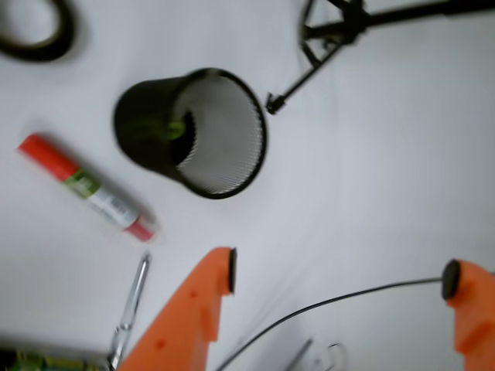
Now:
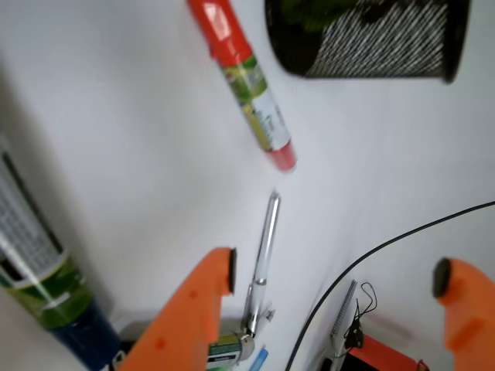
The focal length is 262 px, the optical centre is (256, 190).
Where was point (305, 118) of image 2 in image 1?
[186, 197]
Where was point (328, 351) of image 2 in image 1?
out of view
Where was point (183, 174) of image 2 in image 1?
[27, 244]
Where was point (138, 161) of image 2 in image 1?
out of view
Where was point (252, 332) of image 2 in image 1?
[114, 368]
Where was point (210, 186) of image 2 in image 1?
[57, 252]
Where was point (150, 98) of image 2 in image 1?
out of view
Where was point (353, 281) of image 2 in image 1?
[311, 339]
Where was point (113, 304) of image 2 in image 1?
out of view
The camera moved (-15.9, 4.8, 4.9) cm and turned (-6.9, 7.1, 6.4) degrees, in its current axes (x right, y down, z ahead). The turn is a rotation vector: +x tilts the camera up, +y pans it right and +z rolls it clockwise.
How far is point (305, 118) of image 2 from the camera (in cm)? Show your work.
Match in image 1: (186, 197)
Lens distortion: small
Corrected for the turn = (186, 197) rotated by (6.9, -7.1, -6.4) degrees = (149, 175)
Disparity in x = 149 − 305 = -156 px
Pixels from centre = 149 − 256 = -107 px
Depth = (focal length × move right − pixels from centre × move ahead) / disparity = (262 × (-15.9) − (-107) × 4.9) / (-156) = (-4165.8 − (-524.3)) / (-156) = -3641.5 / (-156) = 23.3 cm
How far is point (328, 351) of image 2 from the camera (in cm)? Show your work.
Match in image 1: out of view, so can't triangulate
Depth ≈ 61.3 cm
